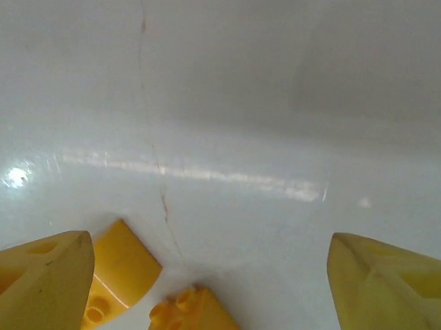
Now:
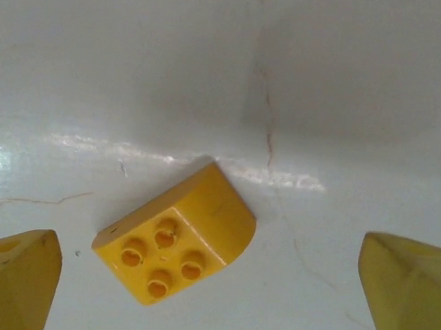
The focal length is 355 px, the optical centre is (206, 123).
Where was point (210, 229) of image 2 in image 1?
[111, 279]
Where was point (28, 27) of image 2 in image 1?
out of view
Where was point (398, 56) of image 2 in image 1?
[261, 131]
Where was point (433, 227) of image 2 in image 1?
[315, 276]
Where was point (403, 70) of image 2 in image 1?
[268, 143]
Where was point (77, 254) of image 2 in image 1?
hidden
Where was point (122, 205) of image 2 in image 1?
hidden
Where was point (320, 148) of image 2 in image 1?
[208, 208]
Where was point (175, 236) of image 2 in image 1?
hidden
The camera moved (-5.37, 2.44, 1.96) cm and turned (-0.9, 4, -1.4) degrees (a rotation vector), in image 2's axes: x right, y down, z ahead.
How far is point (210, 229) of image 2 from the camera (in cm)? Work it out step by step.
Same point in image 1: (111, 279)
Lens distortion: small
With the camera's turn undone = (111, 279) rotated by (0.9, -4, 1.4) degrees = (81, 273)
Disparity in x = 81 - 210 = -129 px
Pixels from centre = 81 - 206 = -125 px
Depth = (focal length × move right - pixels from centre × move ahead) / disparity = (355 × (-5.37) - (-125) × 1.96) / (-129) = (-1906.35 - (-245)) / (-129) = -1661.35 / (-129) = 12.9 cm
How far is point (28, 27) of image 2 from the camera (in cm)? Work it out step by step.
Same point in image 1: out of view, so can't triangulate
Estimated depth ≈ 13.2 cm
